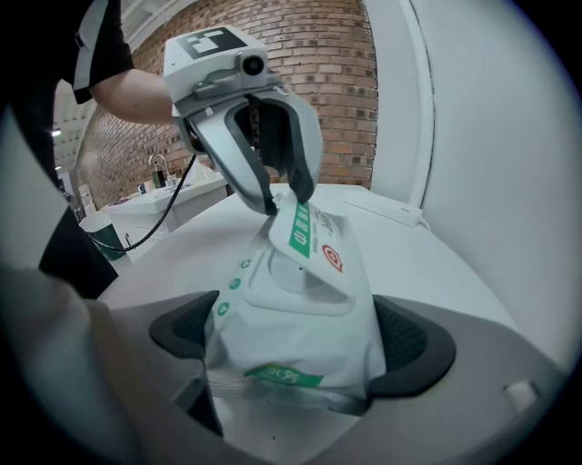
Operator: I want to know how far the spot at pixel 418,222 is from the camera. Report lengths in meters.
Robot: 0.284 meters
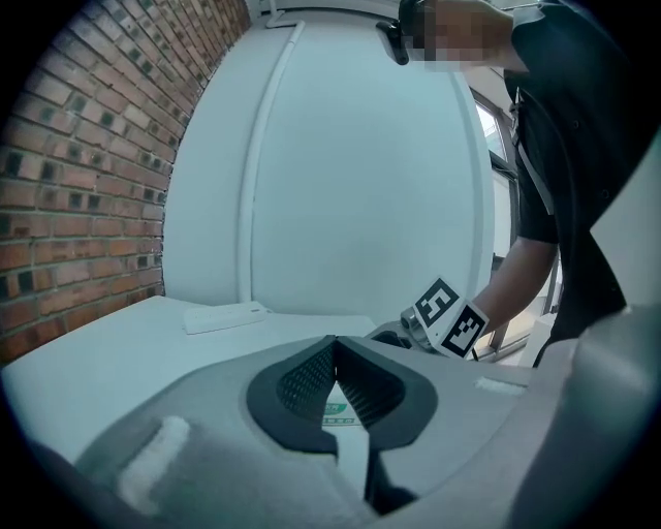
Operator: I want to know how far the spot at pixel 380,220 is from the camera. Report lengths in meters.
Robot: 0.495 meters
